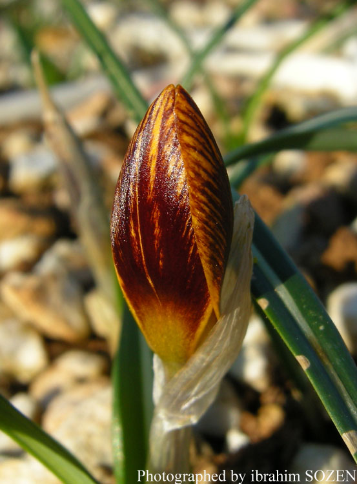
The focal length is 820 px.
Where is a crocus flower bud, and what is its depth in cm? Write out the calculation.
Location: (173, 226)
Opposite edges: (171, 85), (173, 372)
Apparent span = sqrt((173 - 171)^2 + (372 - 85)^2) = 287 px
True span: about 2.6 cm
Distance = focal length * true span / apparent span = 820 * 2.6 / 287 = 7.4 cm
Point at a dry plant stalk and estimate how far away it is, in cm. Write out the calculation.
Location: (83, 201)
Opposite edges: (34, 51), (114, 348)
Apparent span = sqrt((114 - 34)^2 + (348 - 51)^2) = 308 px
True span: about 4.2 cm
Distance = focal length * true span / apparent span = 820 * 4.2 / 308 = 11.2 cm
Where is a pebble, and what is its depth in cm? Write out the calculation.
Location: (67, 373)
Opposite edges: (30, 393), (103, 356)
Apparent span = sqrt((103 - 30)^2 + (393 - 356)^2) = 82 px
True span: about 1.2 cm
Distance = focal length * true span / apparent span = 820 * 1.2 / 82 = 12.0 cm
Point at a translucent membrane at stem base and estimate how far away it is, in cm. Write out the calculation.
Location: (210, 355)
Opposite edges: (157, 471), (248, 202)
Apparent span = sqrt((248 - 157)^2 + (471 - 202)^2) = 284 px
True span: about 2.7 cm
Distance = focal length * true span / apparent span = 820 * 2.7 / 284 = 7.8 cm
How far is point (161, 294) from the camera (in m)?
0.076
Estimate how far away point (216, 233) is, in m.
0.073
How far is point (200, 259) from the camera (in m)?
0.073
